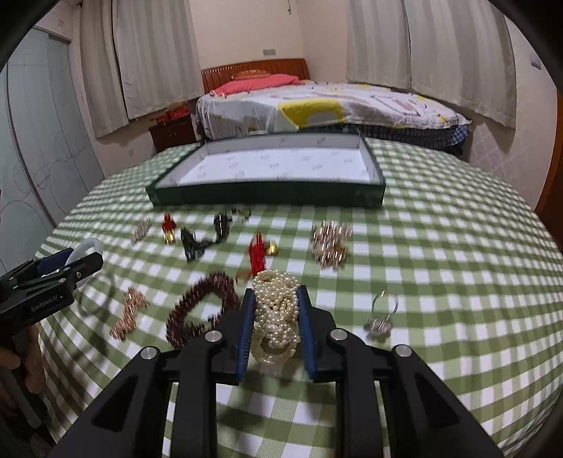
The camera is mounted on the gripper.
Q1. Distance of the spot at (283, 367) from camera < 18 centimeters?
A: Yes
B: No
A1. A

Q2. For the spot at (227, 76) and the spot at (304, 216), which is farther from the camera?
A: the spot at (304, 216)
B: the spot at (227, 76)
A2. B

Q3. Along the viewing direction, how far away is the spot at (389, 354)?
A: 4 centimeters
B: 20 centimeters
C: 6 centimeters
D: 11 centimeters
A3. C

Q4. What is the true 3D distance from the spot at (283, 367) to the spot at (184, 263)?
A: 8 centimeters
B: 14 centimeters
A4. B

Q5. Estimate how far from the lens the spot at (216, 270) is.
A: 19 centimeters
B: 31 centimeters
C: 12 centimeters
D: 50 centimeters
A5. A

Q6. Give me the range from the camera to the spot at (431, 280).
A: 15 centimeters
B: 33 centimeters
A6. A

